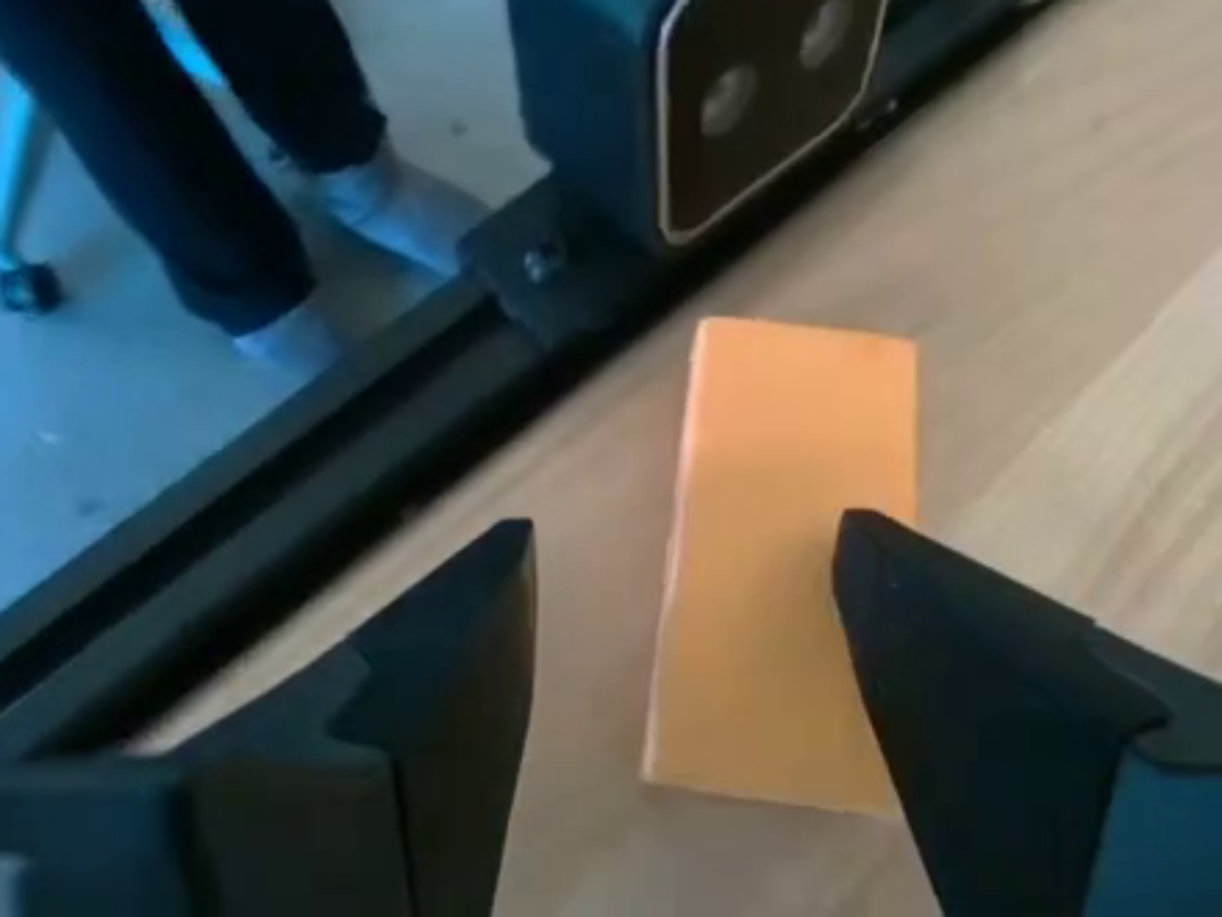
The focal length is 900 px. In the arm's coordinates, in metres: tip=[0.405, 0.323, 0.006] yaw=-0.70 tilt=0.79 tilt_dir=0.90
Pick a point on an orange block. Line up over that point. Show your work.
Orange block: pixel (804, 390)
Going straight down, the gripper lands at: (703, 565)
Error right in the image ≈ 0.013 m
Error up in the image ≈ 0.023 m
Image right, in the arm's axes = (cos(yaw), sin(yaw)) = (cos(-0.70), sin(-0.70)) = (0.765, -0.644)
Image up, in the arm's axes = (-sin(yaw), cos(yaw)) = (0.644, 0.765)
Move = error right · image right + error up · image up = 0.013 · (0.765, -0.644) + 0.023 · (0.644, 0.765) = (0.025, 0.009) m
Goal = tip + move = (0.405, 0.323) + (0.025, 0.009) = (0.430, 0.332) m
Distance to move = √(0.025² + 0.009²) = 0.027 m
Lined up before moving (within 0.02 m)? 0.027 ≥ 0.02, so no
